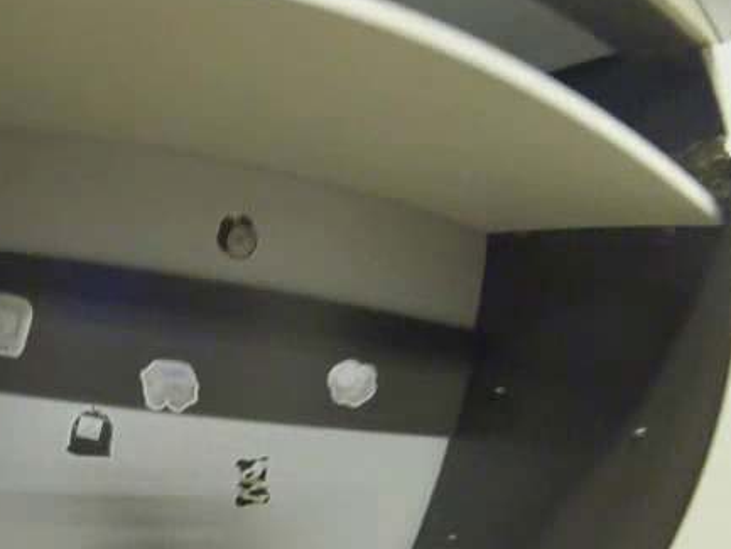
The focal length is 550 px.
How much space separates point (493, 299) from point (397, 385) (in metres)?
0.141

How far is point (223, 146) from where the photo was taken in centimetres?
39.1

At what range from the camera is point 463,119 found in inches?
11.66

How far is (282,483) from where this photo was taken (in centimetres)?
45.0

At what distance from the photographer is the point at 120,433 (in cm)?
37.5

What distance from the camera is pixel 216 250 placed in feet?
1.403

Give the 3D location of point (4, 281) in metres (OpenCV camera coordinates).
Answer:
(-0.258, -0.005, 0.329)

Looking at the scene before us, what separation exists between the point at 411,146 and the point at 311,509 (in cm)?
37.0

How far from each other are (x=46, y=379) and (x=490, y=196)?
38.9 centimetres

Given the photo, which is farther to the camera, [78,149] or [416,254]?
[416,254]

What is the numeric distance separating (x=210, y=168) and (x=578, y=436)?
0.390 metres

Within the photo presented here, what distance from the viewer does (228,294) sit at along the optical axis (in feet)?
1.413

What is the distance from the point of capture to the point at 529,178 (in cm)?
37.1

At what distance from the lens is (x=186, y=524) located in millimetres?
401

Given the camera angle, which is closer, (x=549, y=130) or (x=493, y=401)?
(x=549, y=130)

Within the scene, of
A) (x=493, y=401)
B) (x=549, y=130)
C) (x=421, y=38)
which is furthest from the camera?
(x=493, y=401)

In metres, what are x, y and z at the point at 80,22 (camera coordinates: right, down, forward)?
(-0.113, -0.141, 0.202)

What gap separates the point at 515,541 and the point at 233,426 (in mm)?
283

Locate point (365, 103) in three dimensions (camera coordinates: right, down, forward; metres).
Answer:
(0.007, -0.109, 0.296)

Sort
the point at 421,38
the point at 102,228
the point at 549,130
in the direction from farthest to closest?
the point at 102,228
the point at 549,130
the point at 421,38

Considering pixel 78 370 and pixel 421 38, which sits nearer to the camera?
pixel 421 38

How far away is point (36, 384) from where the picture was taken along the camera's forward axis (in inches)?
13.35

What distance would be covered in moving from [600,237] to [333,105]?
271 millimetres
